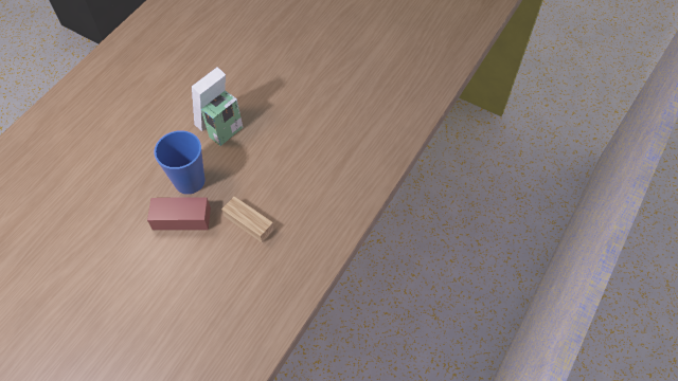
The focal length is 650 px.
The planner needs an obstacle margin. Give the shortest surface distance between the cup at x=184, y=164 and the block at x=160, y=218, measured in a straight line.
Approx. 23 millimeters

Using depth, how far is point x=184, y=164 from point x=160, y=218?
Approx. 123 millimeters

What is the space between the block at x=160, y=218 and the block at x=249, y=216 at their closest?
Approx. 24 millimeters

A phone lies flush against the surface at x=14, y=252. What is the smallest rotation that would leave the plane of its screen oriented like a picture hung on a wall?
Approx. 90 deg

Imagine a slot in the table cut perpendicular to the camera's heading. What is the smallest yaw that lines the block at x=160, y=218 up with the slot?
Approx. 0 deg

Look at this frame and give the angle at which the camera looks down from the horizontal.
Approx. 59 deg

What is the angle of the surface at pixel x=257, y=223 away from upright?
Approx. 90 deg

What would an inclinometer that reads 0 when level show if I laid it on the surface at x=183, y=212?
Approx. 0 deg

